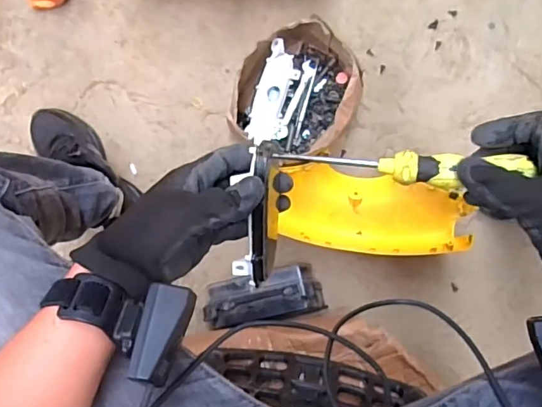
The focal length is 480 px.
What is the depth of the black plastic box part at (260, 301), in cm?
74.4
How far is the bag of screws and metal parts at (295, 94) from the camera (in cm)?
75.4
